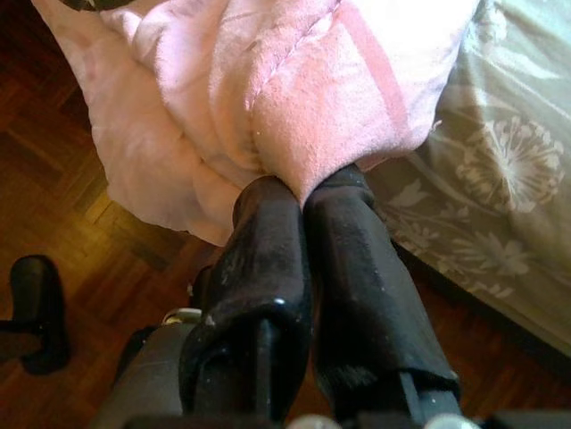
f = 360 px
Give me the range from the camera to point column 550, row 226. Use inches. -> 12.4 inches.
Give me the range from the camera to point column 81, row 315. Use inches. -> 24.5 inches.
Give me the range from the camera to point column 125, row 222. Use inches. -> 25.3 inches.
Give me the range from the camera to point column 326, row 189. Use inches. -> 2.8 inches.
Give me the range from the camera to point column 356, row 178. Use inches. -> 2.9 inches.
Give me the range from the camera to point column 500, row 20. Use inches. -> 11.0 inches.
